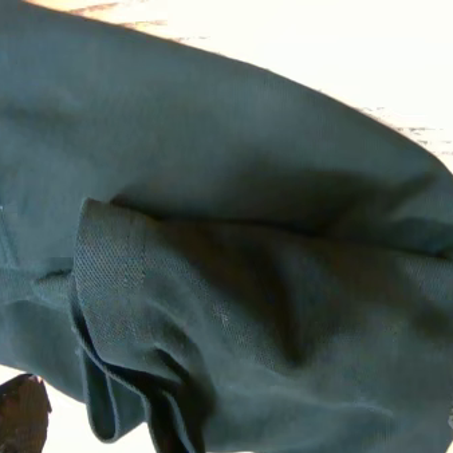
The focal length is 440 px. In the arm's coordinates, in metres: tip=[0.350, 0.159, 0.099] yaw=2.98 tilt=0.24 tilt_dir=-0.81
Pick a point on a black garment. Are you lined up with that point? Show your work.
Black garment: pixel (148, 302)
Spot straight below the gripper: (282, 291)
Error right in the picture: about -0.043 m
Error up in the picture: about 0.000 m
Picture right, in the arm's axes = (cos(yaw), sin(yaw)) = (cos(2.98), sin(2.98)) = (-0.987, 0.161)
Picture up, in the arm's axes = (-sin(yaw), cos(yaw)) = (-0.161, -0.987)
Move = error right * picture right + error up * picture up = -0.043 * (-0.987, 0.161) + 0.000 * (-0.161, -0.987) = (0.042, -0.007) m
Target = tip + move = (0.350, 0.159) + (0.042, -0.007) = (0.392, 0.152) m
Length of the move = sqrt(0.042^2 + (-0.007)^2) = 0.043 m
Lined up (within 0.02 m)? 0.043 >= 0.02, so no
